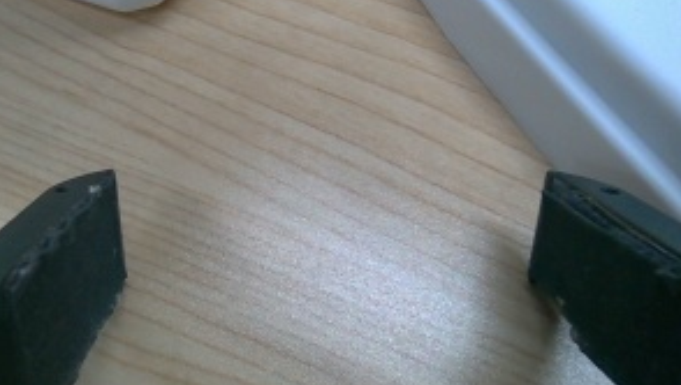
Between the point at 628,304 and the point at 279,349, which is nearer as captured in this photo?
the point at 628,304

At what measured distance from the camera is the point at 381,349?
0.10m

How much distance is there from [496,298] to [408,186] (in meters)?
0.03

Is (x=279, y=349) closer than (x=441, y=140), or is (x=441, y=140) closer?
(x=279, y=349)

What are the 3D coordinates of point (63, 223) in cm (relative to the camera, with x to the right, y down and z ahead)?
(-3.9, 0.5, 6.7)

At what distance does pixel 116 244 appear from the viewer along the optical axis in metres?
0.09

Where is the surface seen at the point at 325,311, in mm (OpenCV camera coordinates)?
(-3, 24, 101)

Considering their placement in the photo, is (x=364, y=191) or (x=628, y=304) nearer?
(x=628, y=304)

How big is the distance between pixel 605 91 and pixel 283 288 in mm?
75

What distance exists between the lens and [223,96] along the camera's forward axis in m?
0.12

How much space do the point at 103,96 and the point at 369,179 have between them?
68mm

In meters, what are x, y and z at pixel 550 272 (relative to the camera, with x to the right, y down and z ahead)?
(0.036, 0.014, 0.091)

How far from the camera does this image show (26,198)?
0.10 meters

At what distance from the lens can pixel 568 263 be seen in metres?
0.09

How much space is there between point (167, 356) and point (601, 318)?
0.07 metres

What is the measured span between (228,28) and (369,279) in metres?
0.07

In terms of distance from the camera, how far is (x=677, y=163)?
98 millimetres

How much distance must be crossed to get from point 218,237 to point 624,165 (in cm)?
8.2

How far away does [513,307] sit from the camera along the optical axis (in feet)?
0.35

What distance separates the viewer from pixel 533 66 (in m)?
0.11

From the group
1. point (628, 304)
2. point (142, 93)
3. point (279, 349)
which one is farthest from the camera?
point (142, 93)

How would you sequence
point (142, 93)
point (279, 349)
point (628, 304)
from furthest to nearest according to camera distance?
point (142, 93) > point (279, 349) > point (628, 304)

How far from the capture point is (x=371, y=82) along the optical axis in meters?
0.13
